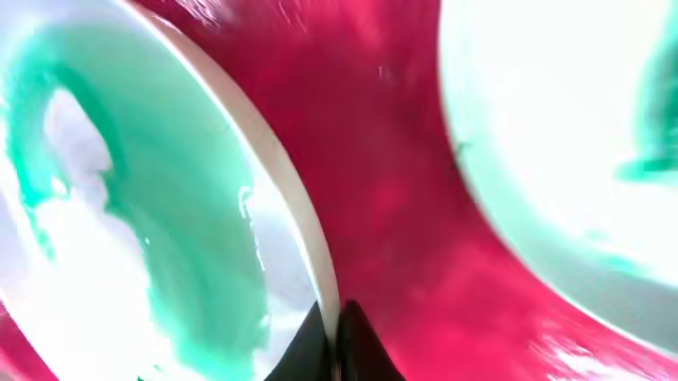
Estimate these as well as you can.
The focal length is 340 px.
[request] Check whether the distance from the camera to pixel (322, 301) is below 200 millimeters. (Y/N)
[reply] Y.
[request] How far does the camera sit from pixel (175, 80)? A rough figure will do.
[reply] 97 millimeters.
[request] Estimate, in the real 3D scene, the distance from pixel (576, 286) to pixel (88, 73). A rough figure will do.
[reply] 164 millimeters.
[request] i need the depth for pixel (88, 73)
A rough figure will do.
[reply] 105 millimeters.
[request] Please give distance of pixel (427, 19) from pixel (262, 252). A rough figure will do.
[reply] 83 millimeters.
